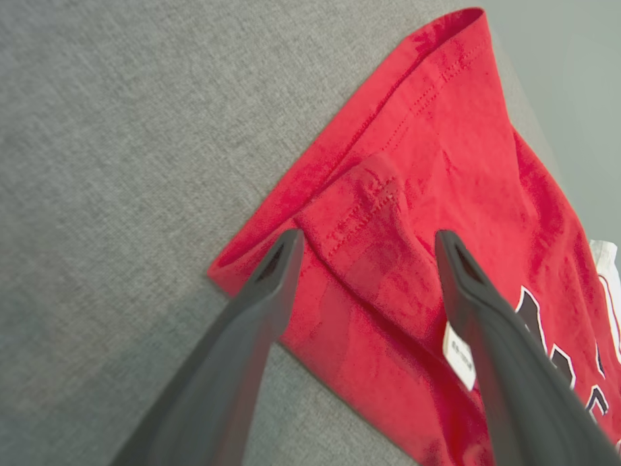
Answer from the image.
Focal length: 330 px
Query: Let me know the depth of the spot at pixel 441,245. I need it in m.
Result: In camera coordinates, the spot at pixel 441,245 has a depth of 0.093 metres.
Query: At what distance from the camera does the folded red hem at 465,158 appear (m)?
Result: Looking through the camera, the folded red hem at 465,158 is about 0.167 metres away.
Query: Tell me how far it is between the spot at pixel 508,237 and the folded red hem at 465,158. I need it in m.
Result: The straight-line distance between the spot at pixel 508,237 and the folded red hem at 465,158 is 0.059 metres.
